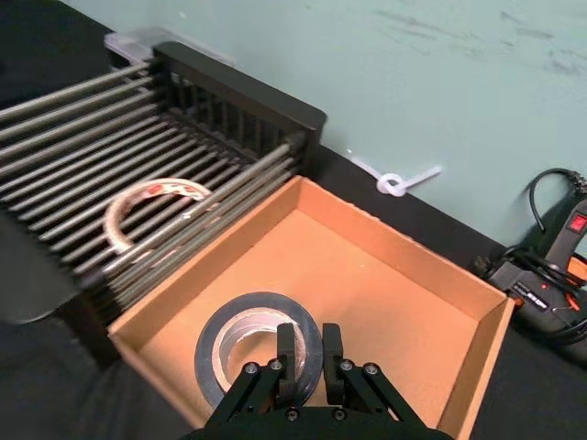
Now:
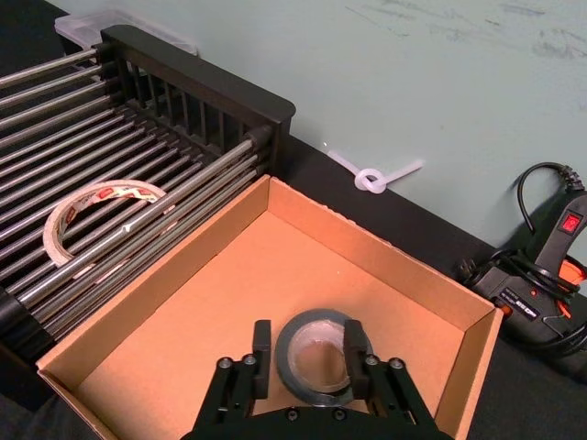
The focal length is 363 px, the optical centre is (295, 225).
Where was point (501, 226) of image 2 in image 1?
[513, 228]
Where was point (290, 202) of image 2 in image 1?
[319, 201]
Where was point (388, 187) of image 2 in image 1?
[408, 191]
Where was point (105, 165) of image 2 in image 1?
[154, 165]
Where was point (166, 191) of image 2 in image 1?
[209, 189]
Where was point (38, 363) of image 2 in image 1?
[109, 327]
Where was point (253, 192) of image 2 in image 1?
[286, 191]
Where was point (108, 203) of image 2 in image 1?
[157, 199]
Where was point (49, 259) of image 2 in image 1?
[108, 245]
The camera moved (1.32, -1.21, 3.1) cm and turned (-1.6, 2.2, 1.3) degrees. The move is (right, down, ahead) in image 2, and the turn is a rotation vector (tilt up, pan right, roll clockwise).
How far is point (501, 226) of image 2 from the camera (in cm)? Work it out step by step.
In image 1: (513, 228)
Lens distortion: small
Corrected for the turn = (513, 228) rotated by (1.6, -2.2, -1.3) degrees = (494, 213)
Shift in y = 213 - 226 = -13 px
Pixels from centre = 213 - 225 = -12 px
Depth = (focal length × move down - pixels from centre × move ahead) / shift = (363 × (-1.21) - (-12) × 3.1) / (-13) = (-439.23 - (-37.2)) / (-13) = -402.03 / (-13) = 30.9 cm
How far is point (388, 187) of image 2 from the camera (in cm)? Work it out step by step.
In image 1: (408, 191)
Lens distortion: small
Corrected for the turn = (408, 191) rotated by (1.6, -2.2, -1.3) degrees = (392, 179)
Shift in y = 179 - 187 = -8 px, too small to triangulate
Depth by eye ≈ 35.9 cm
